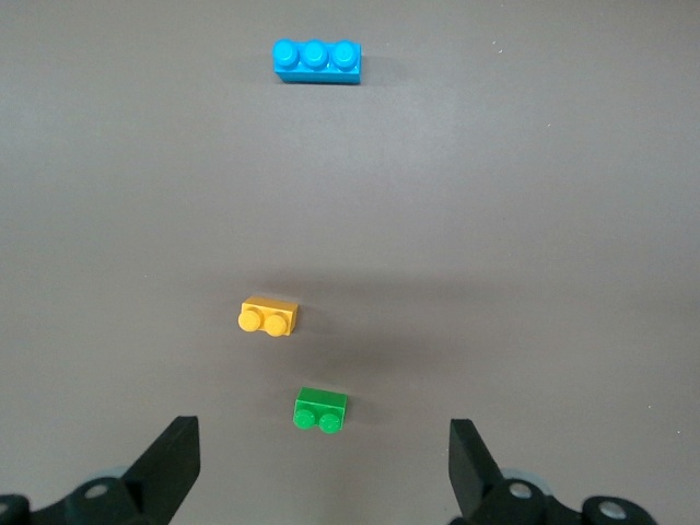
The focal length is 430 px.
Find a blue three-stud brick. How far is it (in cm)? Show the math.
Location: (314, 60)
Opposite edges: (273, 60), (360, 62)
Size in the image = √((360 - 273)² + (62 - 60)²) = 87 px
Physical size ≈ 9.2 cm
Depth = focal length · physical size / size in the image = 430 · 9.2 / 87 = 45.5 cm
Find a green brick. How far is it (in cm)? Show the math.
Location: (319, 407)
Opposite edges: (296, 406), (343, 415)
Size in the image = √((343 - 296)² + (415 - 406)²) = 48 px
Physical size ≈ 6.0 cm
Depth = focal length · physical size / size in the image = 430 · 6.0 / 48 = 53.8 cm
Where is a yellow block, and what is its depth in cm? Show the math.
Location: (273, 316)
Opposite edges: (240, 311), (294, 321)
Size in the image = √((294 - 240)² + (321 - 311)²) = 55 px
Physical size ≈ 6.4 cm
Depth = focal length · physical size / size in the image = 430 · 6.4 / 55 = 50.0 cm
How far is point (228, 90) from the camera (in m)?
0.504
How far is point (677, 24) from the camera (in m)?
0.471
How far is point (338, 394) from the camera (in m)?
0.566
